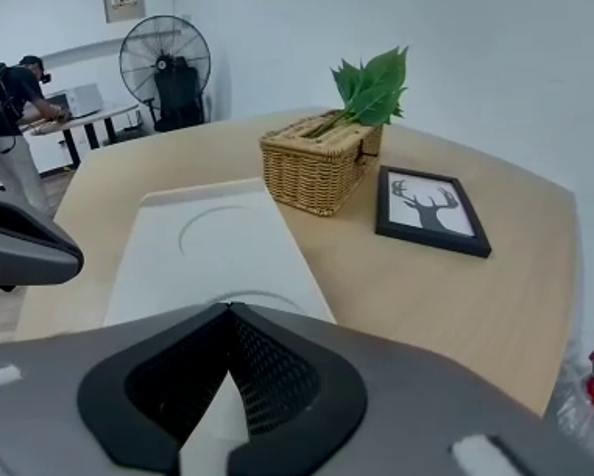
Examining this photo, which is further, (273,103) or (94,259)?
(273,103)

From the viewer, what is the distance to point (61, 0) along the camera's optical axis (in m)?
0.821

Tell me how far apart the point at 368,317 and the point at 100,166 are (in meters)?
0.668

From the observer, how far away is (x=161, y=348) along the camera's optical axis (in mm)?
62

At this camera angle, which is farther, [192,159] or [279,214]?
[192,159]

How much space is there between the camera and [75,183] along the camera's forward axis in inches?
14.99

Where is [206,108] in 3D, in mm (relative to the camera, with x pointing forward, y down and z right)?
(2116, -1372, -920)

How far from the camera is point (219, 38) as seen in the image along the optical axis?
1.387 meters

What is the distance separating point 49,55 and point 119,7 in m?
0.965

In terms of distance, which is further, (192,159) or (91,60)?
(91,60)

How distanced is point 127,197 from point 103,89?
2.748 metres

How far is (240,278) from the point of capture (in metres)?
0.155

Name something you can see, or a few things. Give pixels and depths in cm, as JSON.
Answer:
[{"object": "box", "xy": [200, 242], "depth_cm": 17.9}]

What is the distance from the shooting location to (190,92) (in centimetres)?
184.7

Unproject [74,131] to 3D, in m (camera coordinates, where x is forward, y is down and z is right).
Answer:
(1.594, -1.058, -2.321)

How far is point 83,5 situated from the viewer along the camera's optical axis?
1009mm

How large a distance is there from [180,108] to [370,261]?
2.430 m

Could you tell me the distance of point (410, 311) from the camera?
0.227 m
